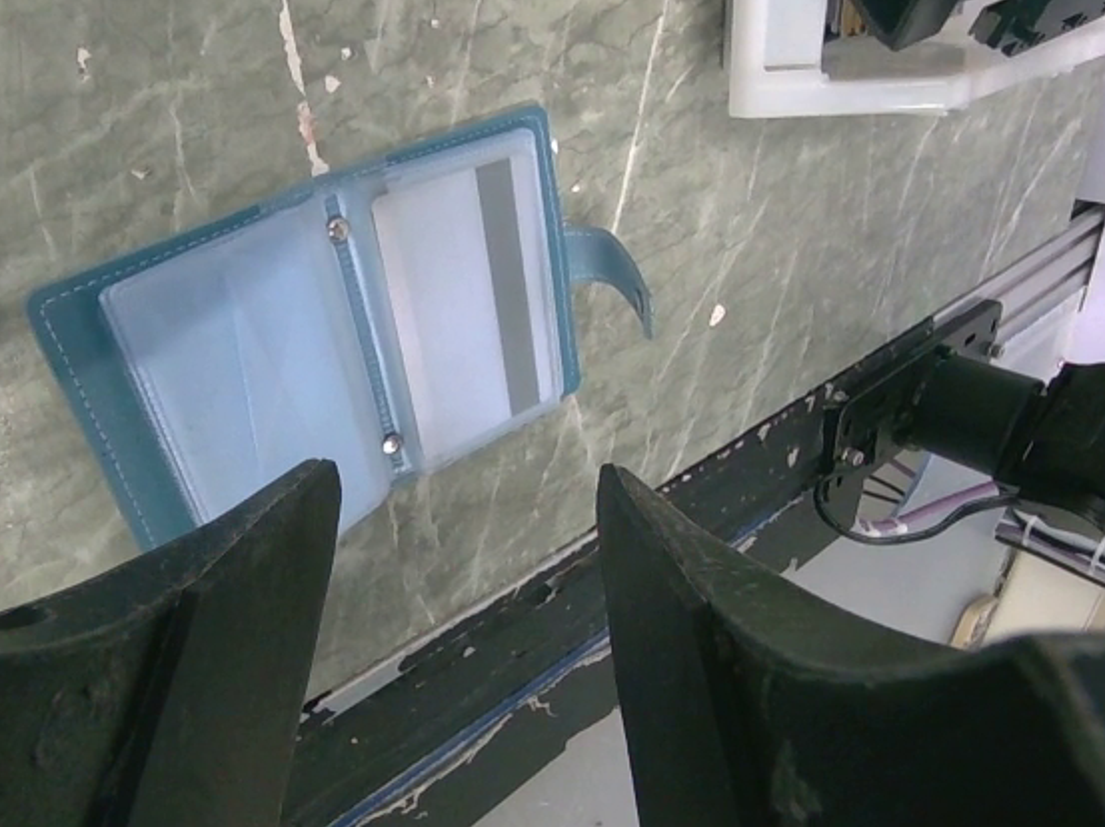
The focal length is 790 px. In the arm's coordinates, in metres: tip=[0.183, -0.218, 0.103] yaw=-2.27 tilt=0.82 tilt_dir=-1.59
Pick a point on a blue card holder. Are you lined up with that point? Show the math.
Blue card holder: pixel (372, 320)
Going straight down, the gripper lands at: (310, 364)
Gap right in the picture ≈ 0.023 m
Gap up in the picture ≈ 0.007 m
Picture right, in the arm's axes = (cos(yaw), sin(yaw)) = (cos(-2.27), sin(-2.27)) = (-0.644, -0.765)
Picture up, in the arm's axes = (-sin(yaw), cos(yaw)) = (0.765, -0.644)
Move = gap right × picture right + gap up × picture up = 0.023 × (-0.644, -0.765) + 0.007 × (0.765, -0.644) = (-0.009, -0.022) m
Target = tip + move = (0.183, -0.218) + (-0.009, -0.022) = (0.174, -0.240) m
Length of the move = √((-0.009)² + (-0.022)²) = 0.024 m
Lined up (within 0.02 m)? 0.024 ≥ 0.02, so no
